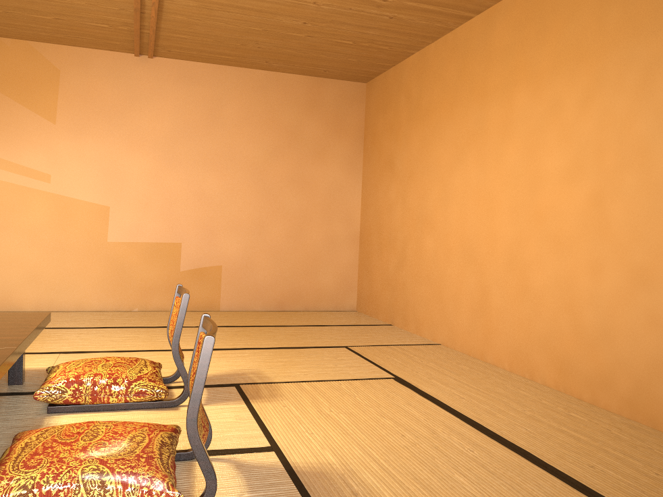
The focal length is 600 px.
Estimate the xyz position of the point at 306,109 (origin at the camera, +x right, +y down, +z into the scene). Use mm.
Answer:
(-261, -1471, 6366)

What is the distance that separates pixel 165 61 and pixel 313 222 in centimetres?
218

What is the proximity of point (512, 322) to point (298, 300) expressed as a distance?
2.95 meters

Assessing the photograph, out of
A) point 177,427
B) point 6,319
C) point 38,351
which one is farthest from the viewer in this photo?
point 38,351

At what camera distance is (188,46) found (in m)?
5.51

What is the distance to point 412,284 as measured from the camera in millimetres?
5304

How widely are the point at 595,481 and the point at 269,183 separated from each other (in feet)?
15.3

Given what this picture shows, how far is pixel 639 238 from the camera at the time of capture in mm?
2942

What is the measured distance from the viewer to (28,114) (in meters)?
5.55

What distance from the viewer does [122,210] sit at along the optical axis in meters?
5.84

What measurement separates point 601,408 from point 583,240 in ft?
2.97

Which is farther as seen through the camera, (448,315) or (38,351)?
(448,315)

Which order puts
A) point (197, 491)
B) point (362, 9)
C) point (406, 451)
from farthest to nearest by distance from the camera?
point (362, 9) > point (406, 451) > point (197, 491)

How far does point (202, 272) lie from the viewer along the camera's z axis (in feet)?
20.0

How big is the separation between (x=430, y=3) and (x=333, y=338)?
8.60 feet

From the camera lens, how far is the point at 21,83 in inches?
218

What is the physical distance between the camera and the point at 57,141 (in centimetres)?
563

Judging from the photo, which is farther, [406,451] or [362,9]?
[362,9]

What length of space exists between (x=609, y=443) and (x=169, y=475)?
188cm

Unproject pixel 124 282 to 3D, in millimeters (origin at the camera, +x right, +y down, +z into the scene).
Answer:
(-2030, 338, 5864)

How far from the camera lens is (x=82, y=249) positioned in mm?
5735

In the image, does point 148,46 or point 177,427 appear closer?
point 177,427

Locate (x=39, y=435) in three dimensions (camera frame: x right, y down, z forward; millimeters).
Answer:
(-963, 617, 1961)
